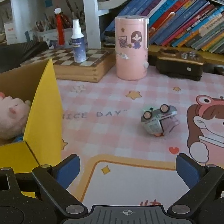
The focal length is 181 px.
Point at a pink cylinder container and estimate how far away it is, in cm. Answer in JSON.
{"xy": [131, 47], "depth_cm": 41.2}
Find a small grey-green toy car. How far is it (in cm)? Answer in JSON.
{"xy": [159, 120], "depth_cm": 28.1}
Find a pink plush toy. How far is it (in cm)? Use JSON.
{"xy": [7, 116], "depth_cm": 24.3}
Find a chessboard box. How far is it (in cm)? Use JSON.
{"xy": [79, 64], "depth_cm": 44.5}
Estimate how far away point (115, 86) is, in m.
0.439
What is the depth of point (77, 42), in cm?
42.1
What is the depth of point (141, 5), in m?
0.521
